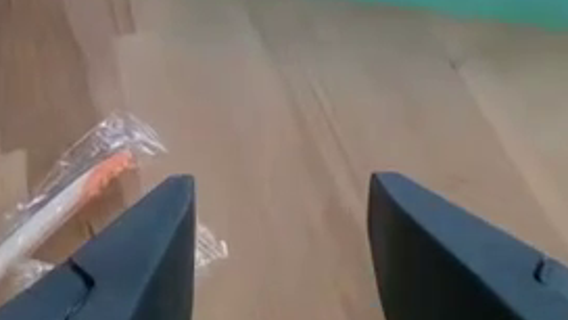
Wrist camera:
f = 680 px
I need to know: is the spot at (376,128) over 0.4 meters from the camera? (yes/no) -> No
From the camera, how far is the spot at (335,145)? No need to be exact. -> 0.26 meters
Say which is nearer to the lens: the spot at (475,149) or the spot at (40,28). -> The spot at (475,149)
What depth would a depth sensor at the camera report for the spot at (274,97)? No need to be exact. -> 0.28 meters
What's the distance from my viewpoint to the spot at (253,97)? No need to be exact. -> 0.28 meters
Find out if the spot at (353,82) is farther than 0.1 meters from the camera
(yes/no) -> Yes
